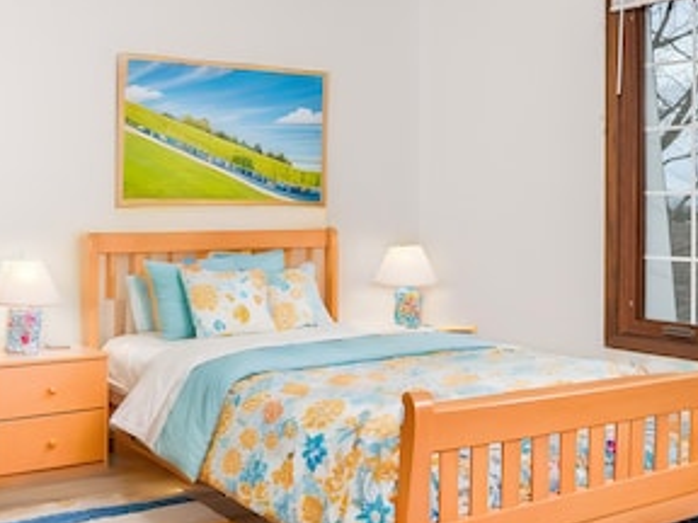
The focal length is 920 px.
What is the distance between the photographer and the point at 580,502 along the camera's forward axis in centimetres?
284

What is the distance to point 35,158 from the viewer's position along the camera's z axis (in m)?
4.15

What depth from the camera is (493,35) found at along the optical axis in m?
5.33

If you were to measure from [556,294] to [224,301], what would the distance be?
1.88 m

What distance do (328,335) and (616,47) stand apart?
2060mm

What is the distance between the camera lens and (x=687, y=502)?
3.18 meters

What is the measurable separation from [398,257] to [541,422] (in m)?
2.65

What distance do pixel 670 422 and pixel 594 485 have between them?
47cm

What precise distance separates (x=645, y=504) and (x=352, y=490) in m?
1.02

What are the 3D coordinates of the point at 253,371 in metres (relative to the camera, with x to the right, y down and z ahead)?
(-0.35, 0.40, 3.32)

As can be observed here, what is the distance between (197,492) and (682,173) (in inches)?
107

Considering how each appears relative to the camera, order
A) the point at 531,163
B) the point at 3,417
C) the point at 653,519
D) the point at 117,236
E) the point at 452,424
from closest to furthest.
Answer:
the point at 452,424, the point at 653,519, the point at 3,417, the point at 117,236, the point at 531,163

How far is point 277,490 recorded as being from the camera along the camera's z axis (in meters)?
2.87

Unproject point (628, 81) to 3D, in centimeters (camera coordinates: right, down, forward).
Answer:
(135, -90, 477)

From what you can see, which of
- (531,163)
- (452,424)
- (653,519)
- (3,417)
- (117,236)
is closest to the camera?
(452,424)

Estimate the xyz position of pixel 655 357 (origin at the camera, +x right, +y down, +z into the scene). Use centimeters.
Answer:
(143, 45, 469)

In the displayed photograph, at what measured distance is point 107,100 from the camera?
14.4ft

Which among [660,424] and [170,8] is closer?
[660,424]

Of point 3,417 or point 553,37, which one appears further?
point 553,37

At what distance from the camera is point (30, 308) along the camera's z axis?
3989 millimetres

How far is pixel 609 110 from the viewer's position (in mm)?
4807

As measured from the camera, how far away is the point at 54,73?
13.8 feet
